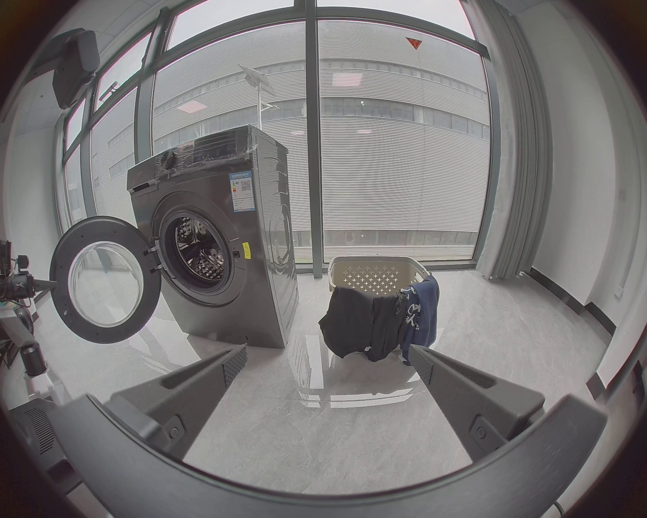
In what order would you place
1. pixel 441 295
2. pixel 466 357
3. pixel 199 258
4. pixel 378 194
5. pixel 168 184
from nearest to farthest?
1. pixel 168 184
2. pixel 466 357
3. pixel 199 258
4. pixel 441 295
5. pixel 378 194

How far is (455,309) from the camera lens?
0.88m

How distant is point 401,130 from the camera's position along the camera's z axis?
0.97 m

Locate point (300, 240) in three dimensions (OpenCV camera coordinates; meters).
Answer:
(-0.178, -0.137, 1.307)

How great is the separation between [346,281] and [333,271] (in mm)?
97

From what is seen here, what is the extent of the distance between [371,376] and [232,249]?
68.2cm

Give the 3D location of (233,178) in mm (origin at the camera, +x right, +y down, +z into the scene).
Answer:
(-246, -220, 421)

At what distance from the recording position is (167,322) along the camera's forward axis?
802mm

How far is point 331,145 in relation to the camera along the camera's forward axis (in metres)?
1.04

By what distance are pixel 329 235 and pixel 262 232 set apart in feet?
2.80

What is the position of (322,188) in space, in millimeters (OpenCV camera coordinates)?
(-8, -492, 1165)

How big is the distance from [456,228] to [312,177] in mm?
1255

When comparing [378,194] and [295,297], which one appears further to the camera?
[378,194]

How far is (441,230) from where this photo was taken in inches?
50.45

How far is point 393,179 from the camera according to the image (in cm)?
112.1

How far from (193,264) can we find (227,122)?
40.35 inches

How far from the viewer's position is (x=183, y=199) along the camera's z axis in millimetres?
453

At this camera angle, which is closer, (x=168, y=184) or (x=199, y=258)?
(x=168, y=184)

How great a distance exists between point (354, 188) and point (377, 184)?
164mm

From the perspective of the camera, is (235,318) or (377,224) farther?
(377,224)

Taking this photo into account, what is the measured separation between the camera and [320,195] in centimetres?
106.1

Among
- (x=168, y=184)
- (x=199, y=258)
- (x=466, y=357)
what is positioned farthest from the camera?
(x=199, y=258)

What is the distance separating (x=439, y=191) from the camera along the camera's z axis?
1141 millimetres
